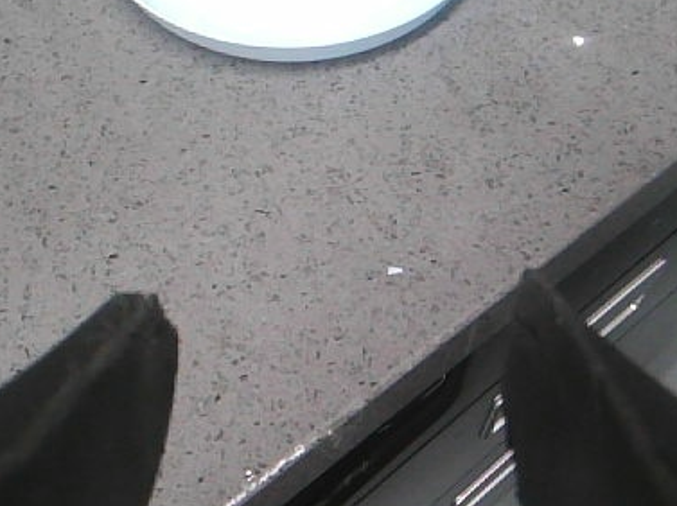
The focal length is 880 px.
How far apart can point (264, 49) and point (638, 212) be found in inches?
6.39

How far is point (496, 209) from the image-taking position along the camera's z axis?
0.331 meters

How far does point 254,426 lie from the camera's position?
29.2 centimetres

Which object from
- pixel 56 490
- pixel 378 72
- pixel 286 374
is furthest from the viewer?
pixel 378 72

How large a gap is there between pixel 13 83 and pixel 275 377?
171 mm

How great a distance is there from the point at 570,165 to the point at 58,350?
273 mm

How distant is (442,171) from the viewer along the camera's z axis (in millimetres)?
339

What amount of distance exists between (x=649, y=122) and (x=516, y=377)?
25.9cm

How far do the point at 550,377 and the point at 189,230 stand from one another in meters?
0.235

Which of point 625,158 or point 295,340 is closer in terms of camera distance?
point 295,340

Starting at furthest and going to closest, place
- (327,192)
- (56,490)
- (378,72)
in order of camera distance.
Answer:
1. (378,72)
2. (327,192)
3. (56,490)

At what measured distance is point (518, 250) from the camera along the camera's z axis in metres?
0.323

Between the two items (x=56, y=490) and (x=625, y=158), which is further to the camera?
(x=625, y=158)

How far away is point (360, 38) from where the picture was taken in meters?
0.354

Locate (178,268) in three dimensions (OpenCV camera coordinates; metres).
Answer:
(-0.058, 0.005, 0.320)

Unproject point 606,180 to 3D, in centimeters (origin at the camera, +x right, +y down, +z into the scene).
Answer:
(10.2, -2.8, 33.6)

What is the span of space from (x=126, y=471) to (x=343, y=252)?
8.63 inches

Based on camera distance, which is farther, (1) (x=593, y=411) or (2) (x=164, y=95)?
(2) (x=164, y=95)

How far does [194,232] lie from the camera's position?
0.327m

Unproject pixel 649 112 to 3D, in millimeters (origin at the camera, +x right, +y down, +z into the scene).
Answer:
(125, -57, 352)

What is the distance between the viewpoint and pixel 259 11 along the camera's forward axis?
0.377 metres

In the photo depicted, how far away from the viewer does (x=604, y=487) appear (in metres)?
0.092

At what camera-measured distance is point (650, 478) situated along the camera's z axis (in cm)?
8.2
